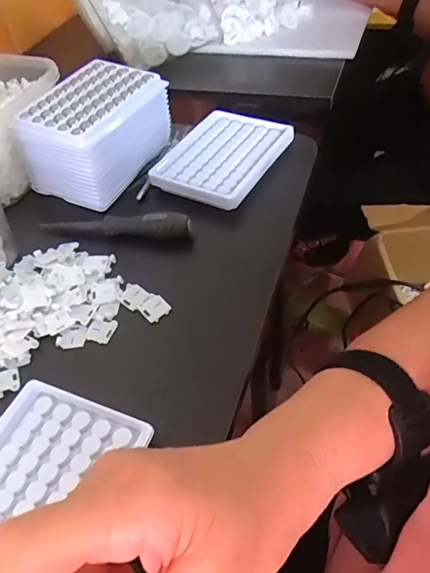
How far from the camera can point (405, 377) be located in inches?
10.00

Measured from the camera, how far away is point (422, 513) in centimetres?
22.6

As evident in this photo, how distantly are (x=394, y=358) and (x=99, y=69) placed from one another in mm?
394

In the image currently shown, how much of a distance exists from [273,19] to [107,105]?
35.7 centimetres

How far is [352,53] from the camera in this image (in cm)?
59.4

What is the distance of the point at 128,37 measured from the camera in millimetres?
586

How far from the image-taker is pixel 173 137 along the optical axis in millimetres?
512

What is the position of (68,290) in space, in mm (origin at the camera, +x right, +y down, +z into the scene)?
(-120, 3, 376)

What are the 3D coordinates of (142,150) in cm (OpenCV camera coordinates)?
(-7.1, -13.4, 45.3)

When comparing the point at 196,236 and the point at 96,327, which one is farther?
the point at 196,236

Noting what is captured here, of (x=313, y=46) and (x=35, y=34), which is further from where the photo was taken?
(x=35, y=34)

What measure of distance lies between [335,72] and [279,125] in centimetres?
19.6

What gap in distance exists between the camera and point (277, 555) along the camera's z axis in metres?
0.18

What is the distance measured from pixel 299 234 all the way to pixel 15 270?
558 mm

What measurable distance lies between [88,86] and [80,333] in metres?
0.24

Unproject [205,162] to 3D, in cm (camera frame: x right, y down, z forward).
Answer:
(-0.9, -12.3, 45.6)

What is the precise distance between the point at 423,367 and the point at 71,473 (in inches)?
8.38

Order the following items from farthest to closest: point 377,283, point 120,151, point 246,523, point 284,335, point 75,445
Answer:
point 284,335, point 377,283, point 120,151, point 75,445, point 246,523

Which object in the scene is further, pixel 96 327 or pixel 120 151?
pixel 120 151

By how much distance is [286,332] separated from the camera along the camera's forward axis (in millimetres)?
986

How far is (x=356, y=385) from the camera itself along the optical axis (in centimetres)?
24.1

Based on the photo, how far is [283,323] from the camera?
98.8 cm

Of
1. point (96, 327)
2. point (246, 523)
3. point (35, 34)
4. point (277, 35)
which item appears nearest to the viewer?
point (246, 523)
